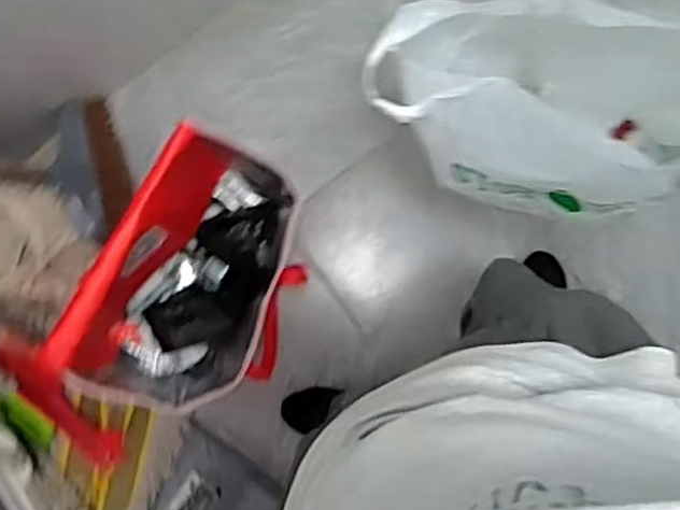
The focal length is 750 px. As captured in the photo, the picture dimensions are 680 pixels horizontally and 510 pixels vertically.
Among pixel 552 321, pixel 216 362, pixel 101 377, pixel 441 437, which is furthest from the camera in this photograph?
pixel 216 362

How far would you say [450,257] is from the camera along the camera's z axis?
145.2 cm

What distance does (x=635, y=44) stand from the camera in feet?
3.02

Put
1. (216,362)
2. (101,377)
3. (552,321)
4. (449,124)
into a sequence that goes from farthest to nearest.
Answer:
(216,362) → (101,377) → (449,124) → (552,321)

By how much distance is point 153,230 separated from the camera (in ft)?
3.84

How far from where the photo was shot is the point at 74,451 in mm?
1383

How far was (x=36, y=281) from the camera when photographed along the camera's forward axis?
4.130ft

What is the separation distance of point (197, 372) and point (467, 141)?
744 mm

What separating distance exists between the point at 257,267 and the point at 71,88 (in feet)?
1.50

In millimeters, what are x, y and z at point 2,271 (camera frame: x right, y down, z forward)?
(-539, 27, 1200)

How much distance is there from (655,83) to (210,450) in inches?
39.42

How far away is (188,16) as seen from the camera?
56.31 inches

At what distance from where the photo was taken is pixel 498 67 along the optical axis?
101.6 cm

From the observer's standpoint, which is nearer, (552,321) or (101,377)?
(552,321)

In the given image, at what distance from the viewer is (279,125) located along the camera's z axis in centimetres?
146.8

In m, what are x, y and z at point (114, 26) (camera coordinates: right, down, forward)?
(-0.400, -0.406, 1.334)

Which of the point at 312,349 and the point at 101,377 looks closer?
the point at 101,377

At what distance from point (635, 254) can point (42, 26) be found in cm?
113.3

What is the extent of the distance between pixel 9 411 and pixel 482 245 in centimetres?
92.0

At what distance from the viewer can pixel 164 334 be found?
1.33 metres

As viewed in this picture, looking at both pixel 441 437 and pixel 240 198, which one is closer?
pixel 441 437

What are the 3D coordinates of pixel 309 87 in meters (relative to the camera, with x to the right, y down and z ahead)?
(-0.059, -0.322, 1.445)

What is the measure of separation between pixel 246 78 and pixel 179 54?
0.457 feet
